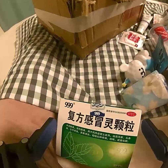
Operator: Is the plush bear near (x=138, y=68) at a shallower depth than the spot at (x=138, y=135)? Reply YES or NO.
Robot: NO
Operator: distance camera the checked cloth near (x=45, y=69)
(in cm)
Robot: About 16.3 cm
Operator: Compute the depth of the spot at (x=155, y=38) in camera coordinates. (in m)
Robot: About 0.178 m
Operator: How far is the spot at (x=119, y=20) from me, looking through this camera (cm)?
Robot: About 18.6 cm
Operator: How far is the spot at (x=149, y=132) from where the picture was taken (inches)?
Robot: About 2.9 in
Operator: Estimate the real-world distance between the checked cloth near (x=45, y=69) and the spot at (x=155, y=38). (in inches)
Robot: About 9.6 in
